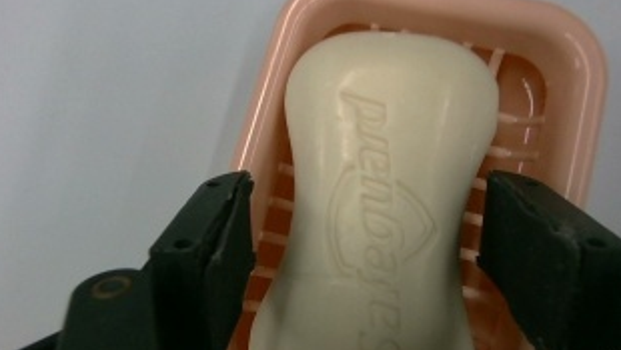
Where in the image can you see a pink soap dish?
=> column 571, row 61
